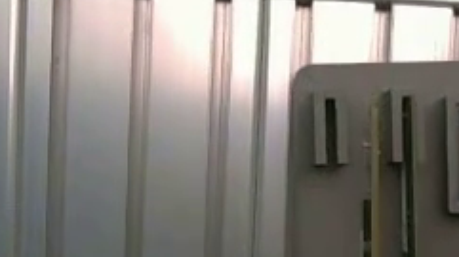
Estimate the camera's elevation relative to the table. It's 38.0 cm up.
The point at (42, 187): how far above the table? It's 0.0 cm up.
